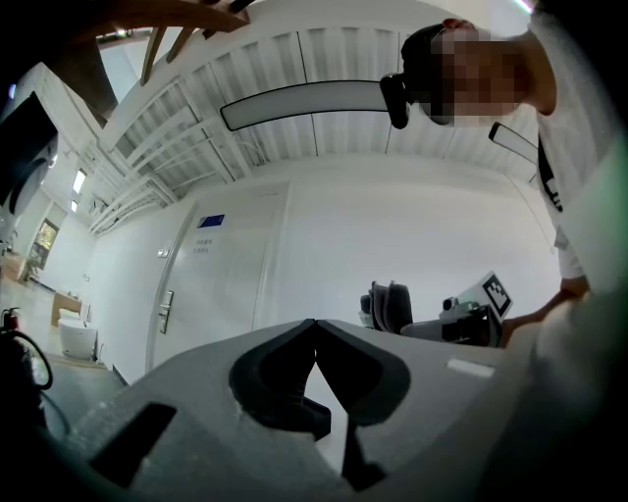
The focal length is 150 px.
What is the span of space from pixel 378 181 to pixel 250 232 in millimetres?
1119

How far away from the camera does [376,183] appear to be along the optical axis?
1.13m

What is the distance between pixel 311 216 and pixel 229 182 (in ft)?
3.78

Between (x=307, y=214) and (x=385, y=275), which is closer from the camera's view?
(x=385, y=275)

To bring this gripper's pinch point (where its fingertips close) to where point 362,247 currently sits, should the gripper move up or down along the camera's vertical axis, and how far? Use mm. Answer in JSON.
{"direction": "up", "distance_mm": 61}

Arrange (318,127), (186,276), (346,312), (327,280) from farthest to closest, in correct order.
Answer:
(318,127), (186,276), (327,280), (346,312)

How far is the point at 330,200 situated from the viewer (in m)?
1.09

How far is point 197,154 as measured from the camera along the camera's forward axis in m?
1.26

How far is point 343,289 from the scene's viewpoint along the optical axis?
0.77m

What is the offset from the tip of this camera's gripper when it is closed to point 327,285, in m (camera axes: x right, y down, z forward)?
(0.066, 0.150, 0.683)

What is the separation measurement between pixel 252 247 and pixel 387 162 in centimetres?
147.8

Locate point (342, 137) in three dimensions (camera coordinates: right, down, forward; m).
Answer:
(0.298, -1.140, 1.290)

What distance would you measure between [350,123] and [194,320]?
6.872 feet

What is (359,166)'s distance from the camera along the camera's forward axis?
1275mm

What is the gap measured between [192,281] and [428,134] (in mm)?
2593

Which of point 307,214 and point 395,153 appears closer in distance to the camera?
point 307,214

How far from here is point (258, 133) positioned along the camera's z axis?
1.22m

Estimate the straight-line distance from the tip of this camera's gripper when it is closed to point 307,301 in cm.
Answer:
69.7

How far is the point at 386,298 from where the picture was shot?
0.572ft

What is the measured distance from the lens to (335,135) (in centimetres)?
127.5

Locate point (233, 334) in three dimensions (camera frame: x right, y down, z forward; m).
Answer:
(-0.467, 0.500, 0.724)

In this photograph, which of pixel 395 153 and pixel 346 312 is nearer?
pixel 346 312

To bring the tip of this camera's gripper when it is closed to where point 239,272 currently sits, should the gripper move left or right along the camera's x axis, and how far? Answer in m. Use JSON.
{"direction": "left", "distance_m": 0.494}

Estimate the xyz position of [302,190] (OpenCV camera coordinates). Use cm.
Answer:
(-9.2, -48.9, 118.9)

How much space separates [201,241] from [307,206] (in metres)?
0.96

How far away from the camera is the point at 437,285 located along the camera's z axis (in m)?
0.70

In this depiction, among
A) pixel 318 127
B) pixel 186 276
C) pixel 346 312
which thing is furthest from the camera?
pixel 318 127
